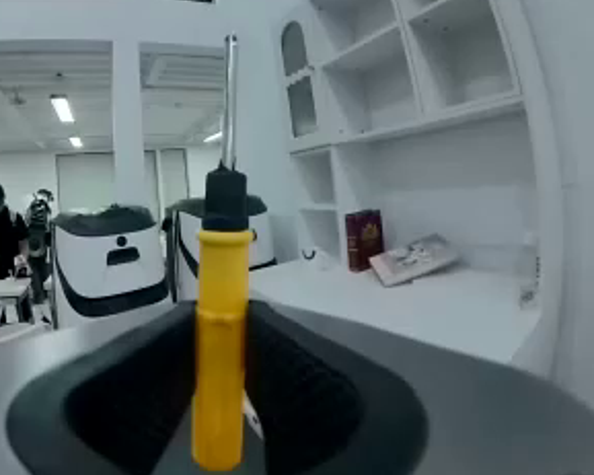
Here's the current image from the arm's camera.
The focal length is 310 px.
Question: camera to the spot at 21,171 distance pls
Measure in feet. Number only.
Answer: 14.1

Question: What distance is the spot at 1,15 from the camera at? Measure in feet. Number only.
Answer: 4.1

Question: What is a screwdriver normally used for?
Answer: It is used for tightening or loosening screws.

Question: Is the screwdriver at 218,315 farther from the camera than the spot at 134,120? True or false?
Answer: False.

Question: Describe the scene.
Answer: A gripper holds a yellow and black tool with a metal shaft in front of a white desk with shelves above it. Two books and a clear bottle are on the desk. To the left are white and black machines, with people and ceiling lights in the room beyond.

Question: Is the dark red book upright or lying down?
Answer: The dark red book is standing upright.

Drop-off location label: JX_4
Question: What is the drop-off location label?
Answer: JX_4

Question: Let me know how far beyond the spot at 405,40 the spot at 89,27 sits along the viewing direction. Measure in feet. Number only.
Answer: 2.8

